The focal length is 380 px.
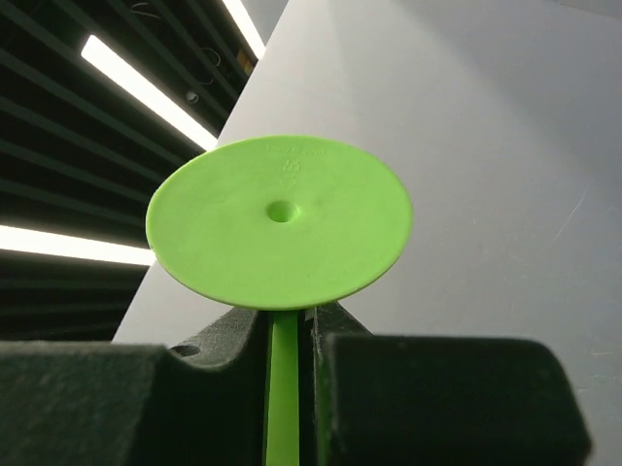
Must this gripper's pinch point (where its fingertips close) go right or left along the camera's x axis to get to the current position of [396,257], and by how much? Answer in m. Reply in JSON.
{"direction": "right", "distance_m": 0.030}

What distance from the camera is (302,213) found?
0.111 meters

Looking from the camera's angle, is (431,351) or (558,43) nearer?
(431,351)

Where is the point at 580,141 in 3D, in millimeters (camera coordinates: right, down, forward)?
(420, -149, 590)

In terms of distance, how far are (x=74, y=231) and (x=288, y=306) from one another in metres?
2.382

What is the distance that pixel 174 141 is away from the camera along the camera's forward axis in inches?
92.70

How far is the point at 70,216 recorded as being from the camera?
6.572ft

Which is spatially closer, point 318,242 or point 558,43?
point 318,242

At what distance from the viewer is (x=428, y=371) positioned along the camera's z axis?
0.106 feet

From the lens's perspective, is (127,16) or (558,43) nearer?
(558,43)

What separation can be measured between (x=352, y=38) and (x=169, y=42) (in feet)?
5.434

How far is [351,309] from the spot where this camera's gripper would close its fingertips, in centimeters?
50.9

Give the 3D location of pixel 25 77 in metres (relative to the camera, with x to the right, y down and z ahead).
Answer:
(-1.113, -0.621, 1.471)

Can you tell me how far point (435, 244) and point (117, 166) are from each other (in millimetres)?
1952

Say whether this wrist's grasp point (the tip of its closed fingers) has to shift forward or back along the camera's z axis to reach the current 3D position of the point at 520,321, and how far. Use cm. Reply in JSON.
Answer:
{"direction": "forward", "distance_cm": 43.2}

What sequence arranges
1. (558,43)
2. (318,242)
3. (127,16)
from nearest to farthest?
(318,242), (558,43), (127,16)

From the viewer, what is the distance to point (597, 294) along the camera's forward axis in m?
0.561

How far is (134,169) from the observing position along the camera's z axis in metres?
2.111

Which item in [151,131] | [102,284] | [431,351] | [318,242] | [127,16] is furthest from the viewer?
[102,284]

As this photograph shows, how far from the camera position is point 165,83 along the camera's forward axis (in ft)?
6.937

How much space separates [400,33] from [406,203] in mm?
671

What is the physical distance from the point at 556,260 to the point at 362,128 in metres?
0.375

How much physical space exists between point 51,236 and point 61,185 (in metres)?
0.262

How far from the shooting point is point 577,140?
0.591 metres

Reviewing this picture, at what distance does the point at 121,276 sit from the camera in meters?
2.495

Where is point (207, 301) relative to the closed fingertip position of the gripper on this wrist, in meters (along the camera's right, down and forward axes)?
(-0.180, 0.100, 0.541)

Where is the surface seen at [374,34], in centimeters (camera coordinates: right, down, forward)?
(11.2, -36.1, 67.8)
